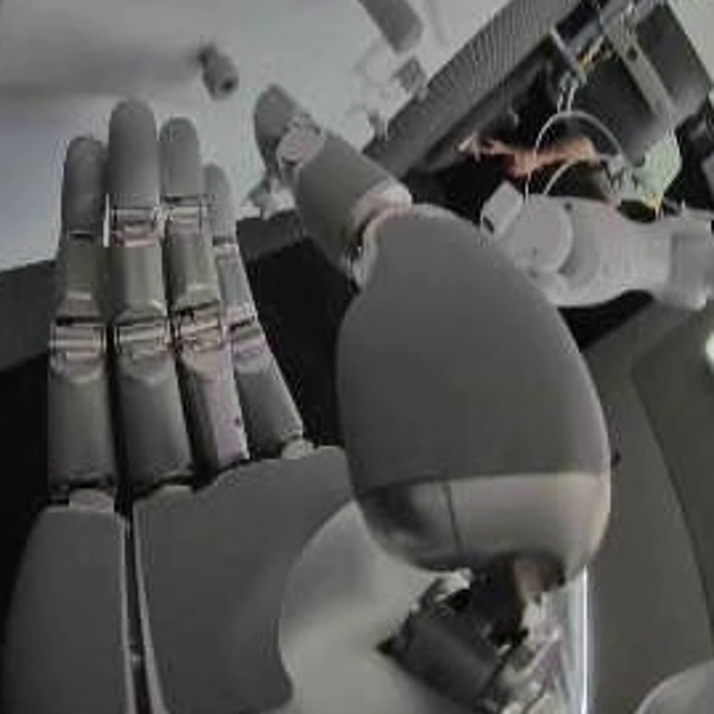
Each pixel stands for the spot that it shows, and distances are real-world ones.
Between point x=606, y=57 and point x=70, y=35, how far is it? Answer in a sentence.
As the crow flies, point x=70, y=35 to point x=606, y=57 is 1.477 meters.
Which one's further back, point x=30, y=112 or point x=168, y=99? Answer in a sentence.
Of the pair point x=30, y=112 and point x=168, y=99, the one farther out is point x=168, y=99.
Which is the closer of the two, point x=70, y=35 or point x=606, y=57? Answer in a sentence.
Comparing point x=70, y=35 with point x=606, y=57, the nearer to the camera is point x=70, y=35.
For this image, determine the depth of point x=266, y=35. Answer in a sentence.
The range from the camera to point x=266, y=35 is 0.133 meters.
